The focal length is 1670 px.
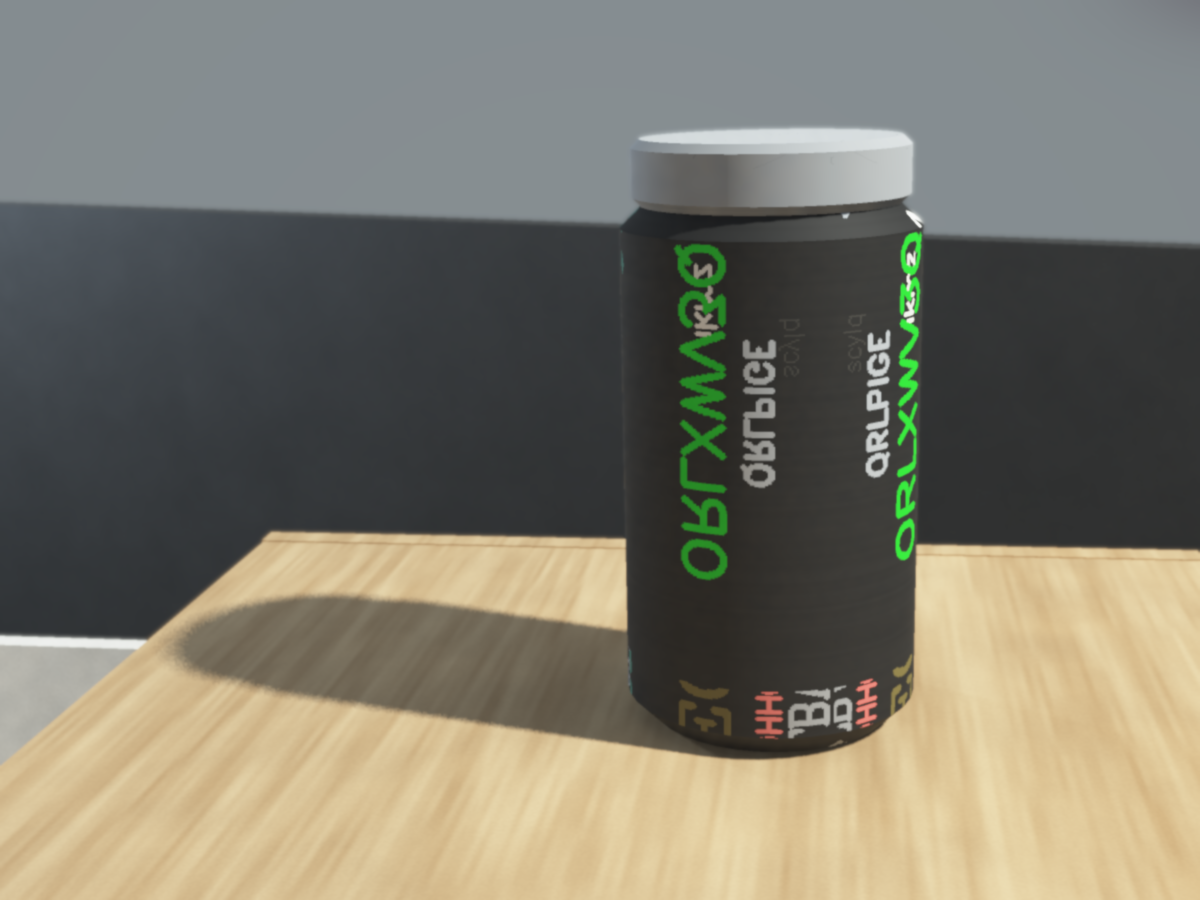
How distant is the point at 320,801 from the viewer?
0.36 m

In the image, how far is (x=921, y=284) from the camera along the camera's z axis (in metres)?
0.38

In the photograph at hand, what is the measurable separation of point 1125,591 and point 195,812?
0.900ft

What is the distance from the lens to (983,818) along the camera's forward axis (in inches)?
13.69

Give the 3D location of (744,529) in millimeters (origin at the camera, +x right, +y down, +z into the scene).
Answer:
(32, 17, 365)

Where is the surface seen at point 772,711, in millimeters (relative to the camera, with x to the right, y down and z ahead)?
(39, 59, 374)

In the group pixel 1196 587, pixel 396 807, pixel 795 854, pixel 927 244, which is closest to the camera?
pixel 795 854

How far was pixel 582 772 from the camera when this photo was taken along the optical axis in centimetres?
37.4

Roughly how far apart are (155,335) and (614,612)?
27.94 inches

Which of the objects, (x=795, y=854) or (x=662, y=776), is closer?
(x=795, y=854)

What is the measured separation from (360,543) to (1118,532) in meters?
0.43

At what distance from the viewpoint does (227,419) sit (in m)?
1.09

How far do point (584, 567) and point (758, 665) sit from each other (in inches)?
6.11

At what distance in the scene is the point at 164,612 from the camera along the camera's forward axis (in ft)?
3.82

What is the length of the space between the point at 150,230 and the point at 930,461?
21.26 inches

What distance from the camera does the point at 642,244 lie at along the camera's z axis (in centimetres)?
36.6

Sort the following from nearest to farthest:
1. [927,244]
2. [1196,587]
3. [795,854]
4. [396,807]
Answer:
[795,854] → [396,807] → [1196,587] → [927,244]

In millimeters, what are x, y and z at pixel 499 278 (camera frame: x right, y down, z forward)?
(-58, -99, 967)

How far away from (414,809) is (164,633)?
14.2 centimetres

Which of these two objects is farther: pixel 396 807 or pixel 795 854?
pixel 396 807

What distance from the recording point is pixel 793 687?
37.3cm

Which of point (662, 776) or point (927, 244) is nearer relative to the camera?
point (662, 776)

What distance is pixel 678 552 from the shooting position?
1.227 feet
